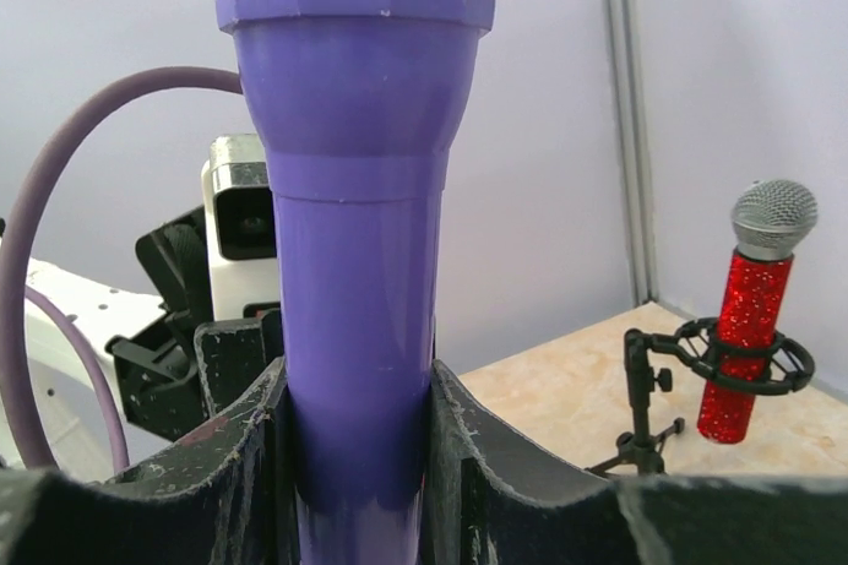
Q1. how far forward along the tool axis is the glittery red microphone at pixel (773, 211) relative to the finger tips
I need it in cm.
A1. 20.3 cm

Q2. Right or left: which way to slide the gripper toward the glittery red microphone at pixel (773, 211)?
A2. Right

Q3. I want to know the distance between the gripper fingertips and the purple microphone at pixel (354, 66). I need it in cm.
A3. 8.8 cm

